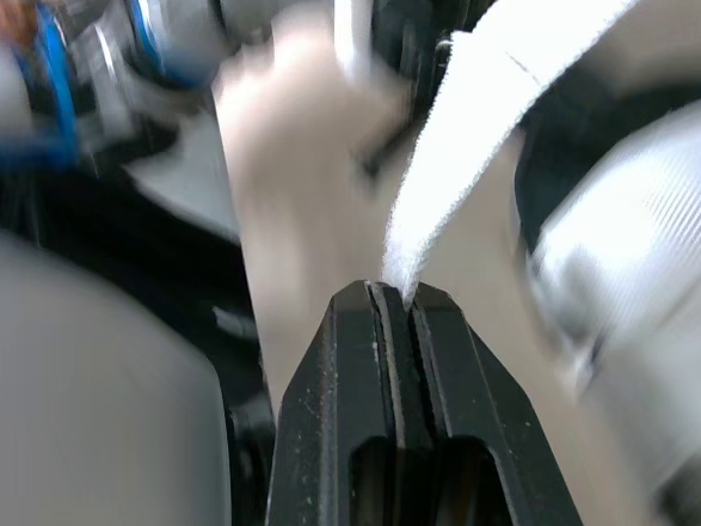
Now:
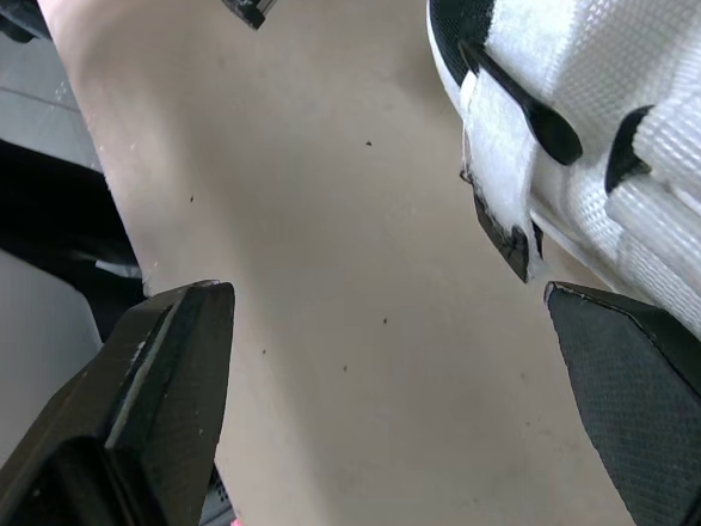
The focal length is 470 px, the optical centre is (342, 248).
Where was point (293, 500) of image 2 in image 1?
out of view
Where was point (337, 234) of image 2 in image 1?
hidden
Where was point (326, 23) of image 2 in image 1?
hidden
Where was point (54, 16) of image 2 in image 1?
[229, 147]
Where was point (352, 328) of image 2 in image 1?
hidden
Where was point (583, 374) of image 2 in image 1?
on the gripper
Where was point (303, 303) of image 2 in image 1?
hidden
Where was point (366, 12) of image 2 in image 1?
hidden
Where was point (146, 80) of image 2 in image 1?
[287, 209]
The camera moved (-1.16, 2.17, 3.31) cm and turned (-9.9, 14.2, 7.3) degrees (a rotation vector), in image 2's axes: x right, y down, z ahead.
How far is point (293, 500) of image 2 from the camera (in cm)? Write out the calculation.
In image 1: out of view, so can't triangulate
Depth by eye: about 15.9 cm
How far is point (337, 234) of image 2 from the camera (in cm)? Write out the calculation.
In image 1: hidden, so can't triangulate
Depth by eye: about 16.6 cm
